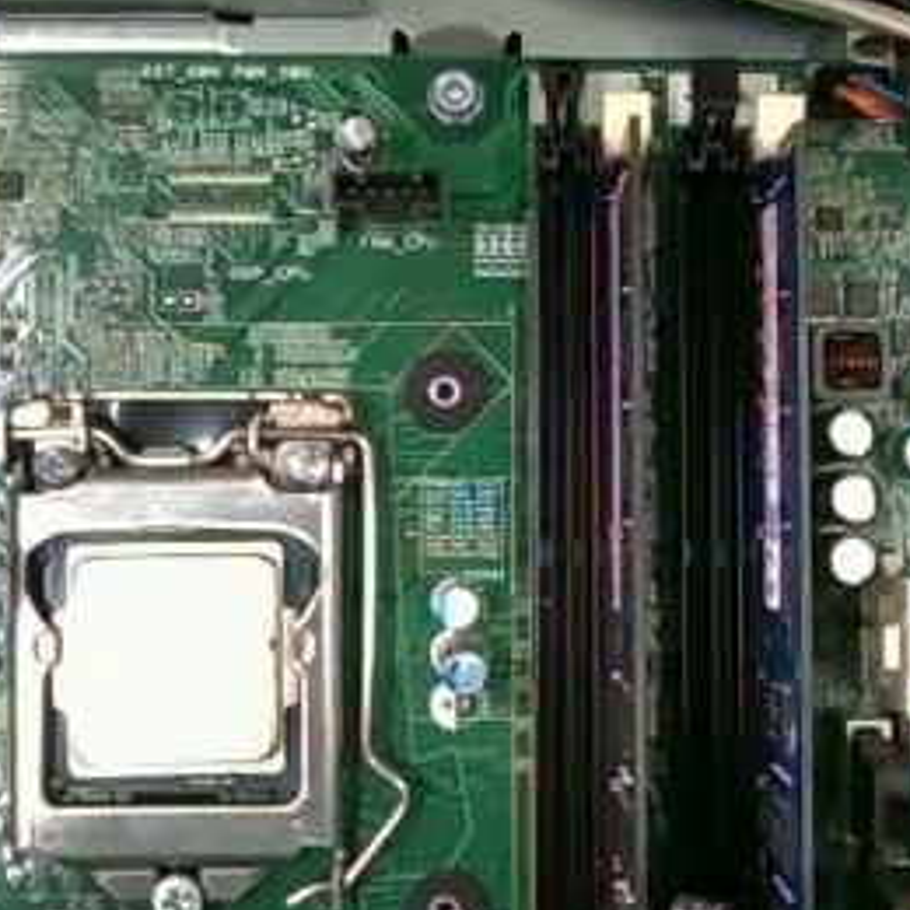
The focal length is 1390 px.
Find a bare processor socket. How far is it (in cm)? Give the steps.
Position in the image: (180, 656)
Edges: (189, 395), (194, 871)
Apparent size = sqrt((194 - 189)**2 + (871 - 395)**2) = 476 px
Actual size ~ 6.8 cm
Distance = focal length * actual size / apparent size = 1390 * 6.8 / 476 = 19.9 cm
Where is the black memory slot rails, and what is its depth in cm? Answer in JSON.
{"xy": [575, 568], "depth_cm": 20.1}
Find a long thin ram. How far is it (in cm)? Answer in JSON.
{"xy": [778, 568], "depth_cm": 18.8}
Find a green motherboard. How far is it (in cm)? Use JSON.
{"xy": [180, 218], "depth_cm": 20.4}
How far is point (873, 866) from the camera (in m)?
0.192
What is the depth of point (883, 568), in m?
0.197
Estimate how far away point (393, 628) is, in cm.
20.2
